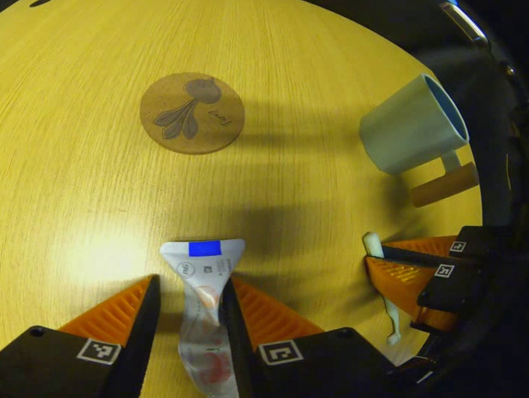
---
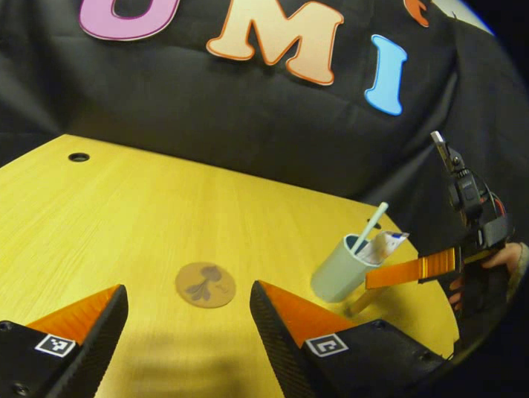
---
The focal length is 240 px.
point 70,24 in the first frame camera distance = 13 cm
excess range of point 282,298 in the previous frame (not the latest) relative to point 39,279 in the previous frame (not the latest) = 7 cm
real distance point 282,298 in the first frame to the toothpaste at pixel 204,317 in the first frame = 7 cm
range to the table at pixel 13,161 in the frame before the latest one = 10 cm
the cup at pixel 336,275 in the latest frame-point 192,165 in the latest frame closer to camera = The cup at pixel 336,275 in the latest frame
